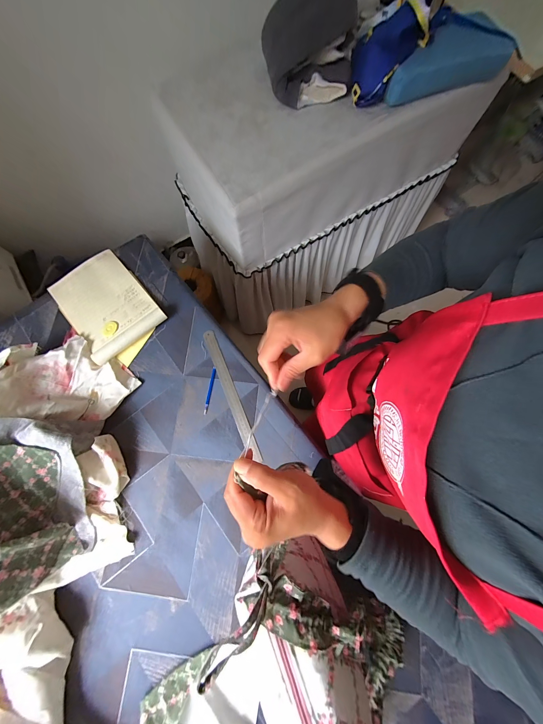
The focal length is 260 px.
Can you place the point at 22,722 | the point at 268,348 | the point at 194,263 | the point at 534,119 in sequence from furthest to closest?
1. the point at 534,119
2. the point at 194,263
3. the point at 22,722
4. the point at 268,348

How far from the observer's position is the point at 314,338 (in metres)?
0.278

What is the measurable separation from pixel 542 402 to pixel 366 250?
122.5 centimetres

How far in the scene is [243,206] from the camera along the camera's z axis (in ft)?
2.267

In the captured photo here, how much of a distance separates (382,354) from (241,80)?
940 millimetres

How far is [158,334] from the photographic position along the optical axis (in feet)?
2.064

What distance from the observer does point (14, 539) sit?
426 millimetres

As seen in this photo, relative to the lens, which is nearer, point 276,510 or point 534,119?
point 276,510

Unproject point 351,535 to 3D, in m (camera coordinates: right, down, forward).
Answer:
(0.080, 0.174, 0.259)

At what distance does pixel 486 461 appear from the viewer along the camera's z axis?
183 mm

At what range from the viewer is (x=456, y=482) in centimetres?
19.3

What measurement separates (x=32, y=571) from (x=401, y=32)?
1422 mm

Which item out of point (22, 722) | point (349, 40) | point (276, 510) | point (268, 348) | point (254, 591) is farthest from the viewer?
point (349, 40)

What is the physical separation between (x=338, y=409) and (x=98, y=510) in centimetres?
51.9

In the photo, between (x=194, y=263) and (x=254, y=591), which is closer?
(x=254, y=591)

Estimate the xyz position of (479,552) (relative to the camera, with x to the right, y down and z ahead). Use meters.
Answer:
(0.142, 0.130, 0.176)

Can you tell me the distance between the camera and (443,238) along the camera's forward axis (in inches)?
12.67

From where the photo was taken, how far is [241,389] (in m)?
0.603

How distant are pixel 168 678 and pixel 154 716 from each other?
0.048 metres

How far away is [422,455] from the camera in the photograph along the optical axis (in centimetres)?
19.9

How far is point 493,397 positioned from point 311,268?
3.538 ft

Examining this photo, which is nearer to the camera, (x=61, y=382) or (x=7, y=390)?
(x=7, y=390)

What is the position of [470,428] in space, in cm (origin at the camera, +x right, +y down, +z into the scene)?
(15.0, 5.0, 19.4)
